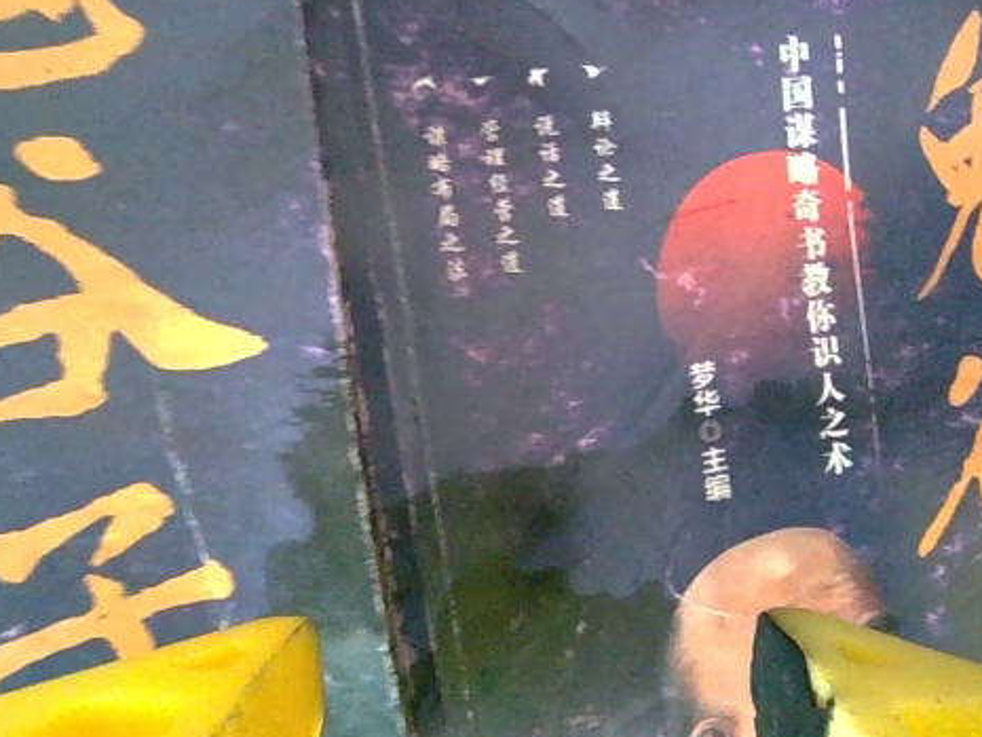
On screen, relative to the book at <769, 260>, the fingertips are lower.
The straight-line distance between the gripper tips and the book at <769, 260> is 2.6 inches.
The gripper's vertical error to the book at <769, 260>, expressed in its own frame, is 1.2 inches up.
